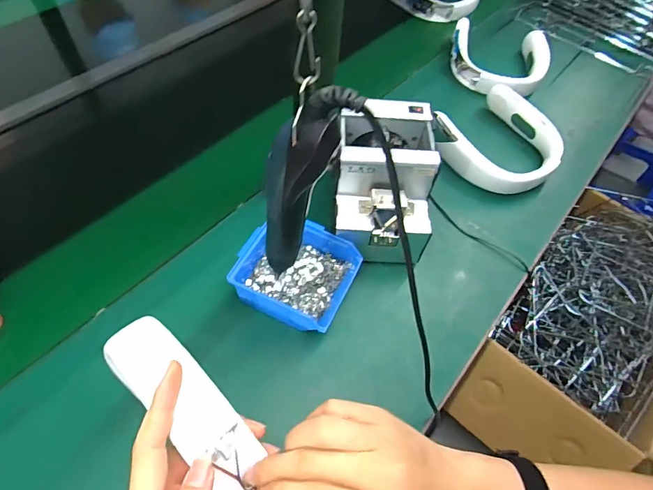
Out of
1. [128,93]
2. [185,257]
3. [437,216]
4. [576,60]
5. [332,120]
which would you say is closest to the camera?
[332,120]

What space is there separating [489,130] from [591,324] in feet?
2.27

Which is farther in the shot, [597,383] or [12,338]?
[597,383]

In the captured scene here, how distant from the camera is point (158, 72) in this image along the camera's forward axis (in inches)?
53.73

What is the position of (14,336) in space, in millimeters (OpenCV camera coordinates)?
(-418, 122, 540)

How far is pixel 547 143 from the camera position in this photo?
2.337 feet

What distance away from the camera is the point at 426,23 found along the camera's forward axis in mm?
1053

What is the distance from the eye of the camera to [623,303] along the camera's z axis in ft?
3.64

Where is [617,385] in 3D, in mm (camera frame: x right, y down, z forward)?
(788, 380, 1091)

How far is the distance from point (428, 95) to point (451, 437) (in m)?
0.89

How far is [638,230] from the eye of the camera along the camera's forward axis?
118.7 centimetres

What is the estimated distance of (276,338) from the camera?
1.778 feet

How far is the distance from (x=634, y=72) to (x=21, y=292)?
4.049ft

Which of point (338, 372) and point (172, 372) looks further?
point (338, 372)

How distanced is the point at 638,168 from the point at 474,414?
1768 mm

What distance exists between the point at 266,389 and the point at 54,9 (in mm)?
1149

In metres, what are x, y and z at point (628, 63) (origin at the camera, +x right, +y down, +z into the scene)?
(0.661, -0.398, 0.884)

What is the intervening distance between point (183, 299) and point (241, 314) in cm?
8.3

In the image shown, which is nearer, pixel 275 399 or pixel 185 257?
pixel 275 399

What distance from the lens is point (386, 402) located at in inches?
19.33

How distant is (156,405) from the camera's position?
260 millimetres

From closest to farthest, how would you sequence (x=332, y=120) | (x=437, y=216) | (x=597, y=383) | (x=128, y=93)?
(x=332, y=120) < (x=437, y=216) < (x=597, y=383) < (x=128, y=93)

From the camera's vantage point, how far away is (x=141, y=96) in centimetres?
138.1
